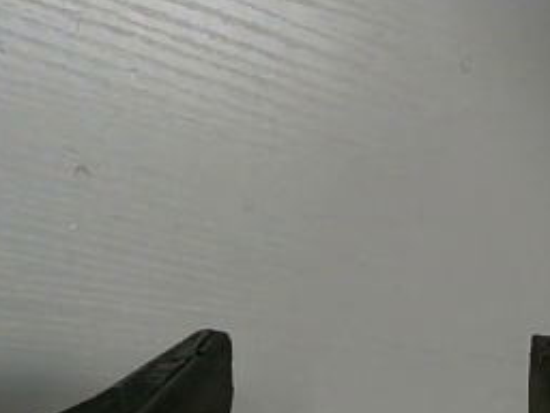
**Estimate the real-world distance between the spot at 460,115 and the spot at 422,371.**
3.9 in.

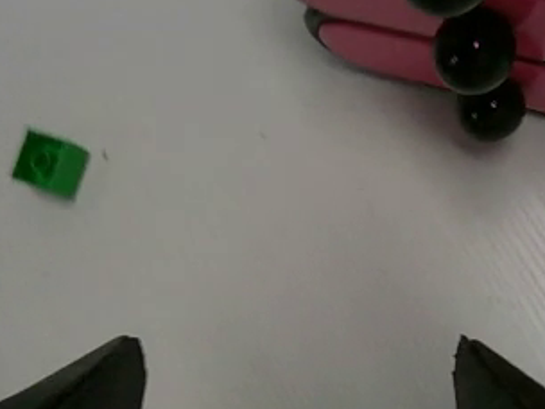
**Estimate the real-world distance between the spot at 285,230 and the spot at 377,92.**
3.4 in.

